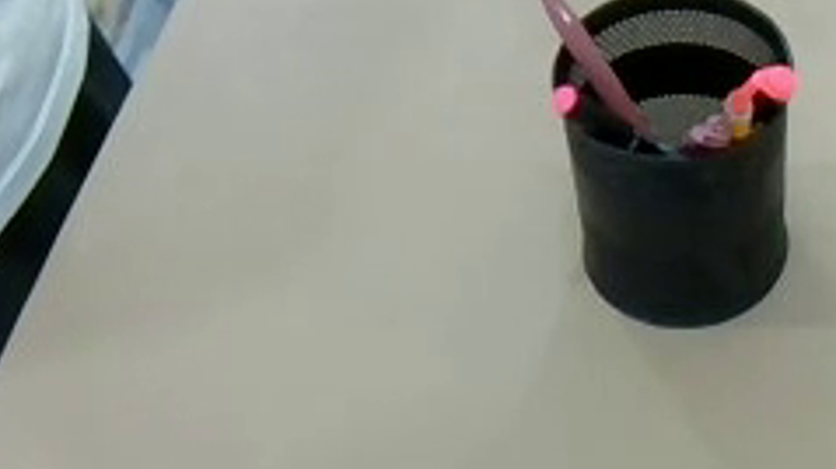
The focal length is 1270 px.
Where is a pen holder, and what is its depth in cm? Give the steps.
Location: (683, 229)
Edge pixels: (570, 152), (784, 159)
Apparent span = √((784 − 570)² + (159 − 152)²) = 214 px
Real span ≈ 7.4 cm
Distance from the camera = focal length × real span / apparent span = 1270 × 7.4 / 214 = 43.9 cm
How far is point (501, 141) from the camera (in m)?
0.548
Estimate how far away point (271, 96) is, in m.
0.594
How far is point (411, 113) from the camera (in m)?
0.567
